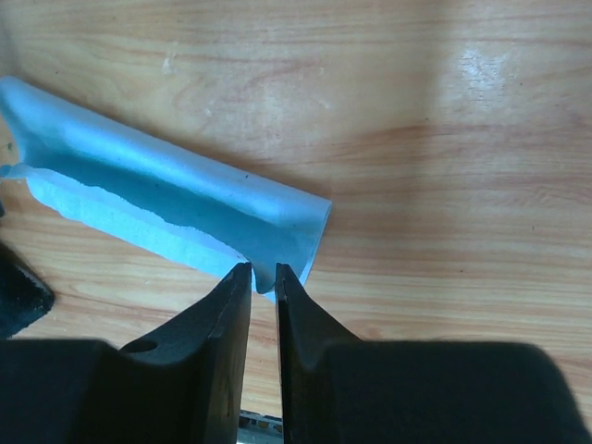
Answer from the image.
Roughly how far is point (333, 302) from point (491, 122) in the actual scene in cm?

9

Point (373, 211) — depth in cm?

15

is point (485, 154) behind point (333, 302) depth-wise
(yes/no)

No.

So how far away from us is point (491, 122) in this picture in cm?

13

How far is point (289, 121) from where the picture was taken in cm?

14

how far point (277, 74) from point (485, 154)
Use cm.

7

